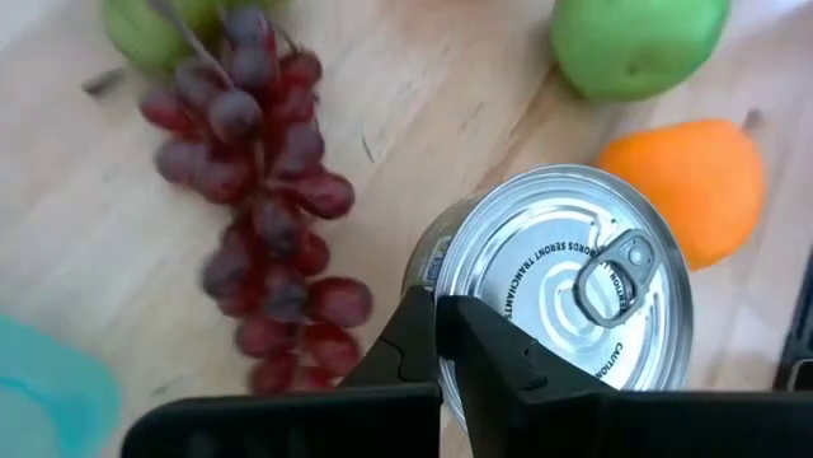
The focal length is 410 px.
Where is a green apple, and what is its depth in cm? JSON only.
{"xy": [633, 45], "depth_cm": 18.7}
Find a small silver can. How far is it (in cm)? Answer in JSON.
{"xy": [554, 246], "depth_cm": 11.2}
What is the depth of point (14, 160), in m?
0.15
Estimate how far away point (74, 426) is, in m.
0.14
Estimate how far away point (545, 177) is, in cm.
11.3
